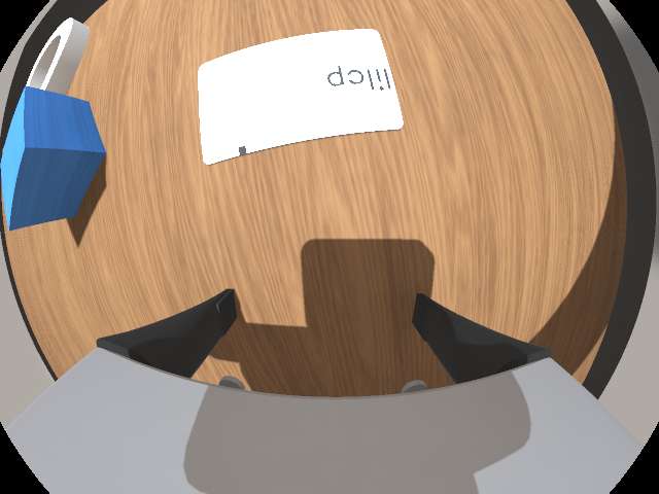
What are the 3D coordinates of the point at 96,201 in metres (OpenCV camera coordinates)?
(-0.142, -0.028, 0.088)

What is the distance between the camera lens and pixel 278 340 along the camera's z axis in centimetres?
10.4

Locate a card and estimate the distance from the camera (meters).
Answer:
(296,93), 0.080 meters

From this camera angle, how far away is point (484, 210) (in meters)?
0.09

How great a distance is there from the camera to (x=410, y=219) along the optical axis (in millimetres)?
92

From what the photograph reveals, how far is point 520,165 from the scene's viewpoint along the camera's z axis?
0.09 m

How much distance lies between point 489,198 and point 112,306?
22.9 cm

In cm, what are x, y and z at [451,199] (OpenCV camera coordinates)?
(5.3, -2.1, 9.0)

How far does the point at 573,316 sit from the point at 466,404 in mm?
198

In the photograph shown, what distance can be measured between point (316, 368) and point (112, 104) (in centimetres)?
19.6

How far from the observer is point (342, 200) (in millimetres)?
91

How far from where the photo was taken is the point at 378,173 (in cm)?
8.8

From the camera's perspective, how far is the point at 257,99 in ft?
0.26

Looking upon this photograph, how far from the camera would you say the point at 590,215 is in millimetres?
90
